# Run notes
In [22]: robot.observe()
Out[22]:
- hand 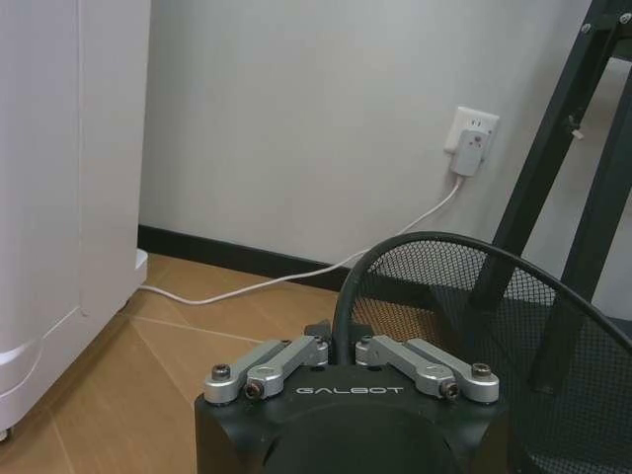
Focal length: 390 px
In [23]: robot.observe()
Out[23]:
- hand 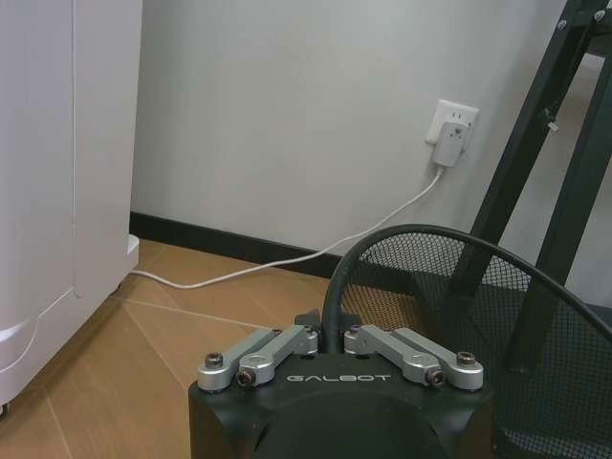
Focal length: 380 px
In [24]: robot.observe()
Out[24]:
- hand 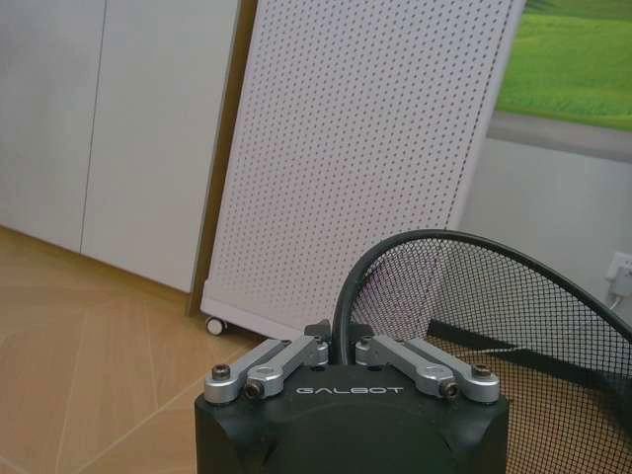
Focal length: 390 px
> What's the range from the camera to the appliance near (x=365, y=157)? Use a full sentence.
In this image, the depth of the appliance near (x=365, y=157) is roughly 84.2 cm.
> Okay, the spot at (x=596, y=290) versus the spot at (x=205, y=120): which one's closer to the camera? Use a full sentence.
Between the spot at (x=205, y=120) and the spot at (x=596, y=290), the nearer to the camera turns out to be the spot at (x=205, y=120).
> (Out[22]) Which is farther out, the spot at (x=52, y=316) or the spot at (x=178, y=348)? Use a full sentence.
Between the spot at (x=178, y=348) and the spot at (x=52, y=316), the one that lies farther from the camera is the spot at (x=178, y=348).
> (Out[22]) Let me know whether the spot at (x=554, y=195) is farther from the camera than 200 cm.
No.
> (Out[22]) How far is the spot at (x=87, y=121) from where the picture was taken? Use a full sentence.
The spot at (x=87, y=121) sits 38.4 cm from the camera.
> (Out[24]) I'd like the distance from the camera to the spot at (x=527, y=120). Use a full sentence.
The spot at (x=527, y=120) appears at a camera distance of 119.9 cm.
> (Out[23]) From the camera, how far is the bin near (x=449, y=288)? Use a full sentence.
The z-distance from the camera to the bin near (x=449, y=288) is 75.9 cm.
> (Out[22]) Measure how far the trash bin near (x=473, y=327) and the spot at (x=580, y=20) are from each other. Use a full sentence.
The distance separating the trash bin near (x=473, y=327) and the spot at (x=580, y=20) is roughly 57.5 cm.
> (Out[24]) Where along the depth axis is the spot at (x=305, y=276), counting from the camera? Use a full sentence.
The distance between the camera and the spot at (x=305, y=276) comes out to 92.1 cm.
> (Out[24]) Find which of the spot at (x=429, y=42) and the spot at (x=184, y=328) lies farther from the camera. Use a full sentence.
From the camera's viewpoint, the farther of the spot at (x=429, y=42) and the spot at (x=184, y=328) is the spot at (x=184, y=328).
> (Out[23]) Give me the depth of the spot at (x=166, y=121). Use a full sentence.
The spot at (x=166, y=121) lies at roughly 77.0 cm from the camera.
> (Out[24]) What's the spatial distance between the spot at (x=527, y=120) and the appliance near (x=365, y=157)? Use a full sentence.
The 3D distance between the spot at (x=527, y=120) and the appliance near (x=365, y=157) comes to 68.1 cm.
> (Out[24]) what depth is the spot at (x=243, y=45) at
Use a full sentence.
The spot at (x=243, y=45) appears at a camera distance of 96.0 cm.
